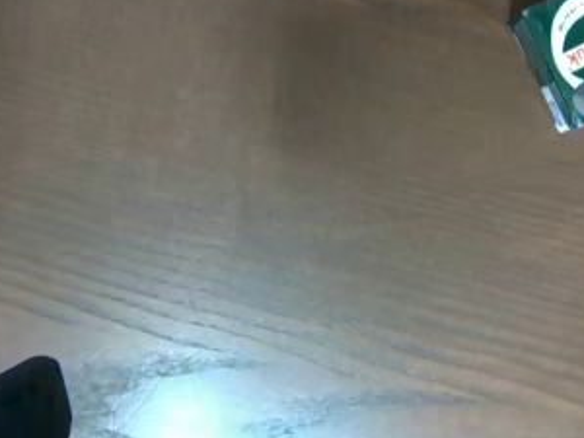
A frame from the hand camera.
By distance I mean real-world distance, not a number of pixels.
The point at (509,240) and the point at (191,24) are 19.1 cm apart.
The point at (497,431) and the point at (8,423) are 27.3 cm apart.
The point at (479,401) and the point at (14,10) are 29.5 cm apart.
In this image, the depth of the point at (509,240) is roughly 31.1 cm.
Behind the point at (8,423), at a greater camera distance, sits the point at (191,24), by 22.1 cm.
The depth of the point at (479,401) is 31.2 cm.
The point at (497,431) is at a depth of 31.2 cm.
